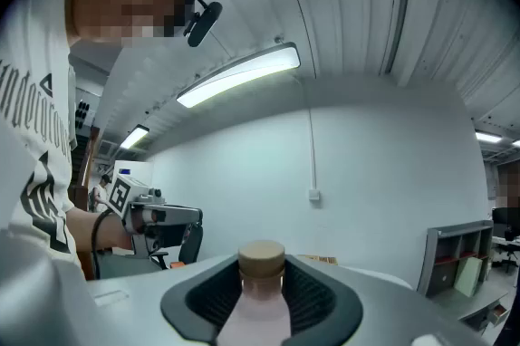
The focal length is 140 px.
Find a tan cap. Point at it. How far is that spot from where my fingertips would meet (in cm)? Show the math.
Where the fingertips would meet: at (254, 254), depth ≈ 10.7 cm
Tan cap: at (260, 259), depth ≈ 8.7 cm
Forward = object depth - fingertip depth = 8.7 - 10.7 = -2.0 cm
Right of the fingertips ≈ 0.5 cm
Down from the fingertips ≈ -0.6 cm
Distance = √(forward² + right² + down²) = √((-2.0)² + 0.5² + (-0.6)²) = 2.1 cm
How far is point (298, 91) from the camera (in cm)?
128.7
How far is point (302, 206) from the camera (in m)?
1.17
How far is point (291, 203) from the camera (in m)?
1.21
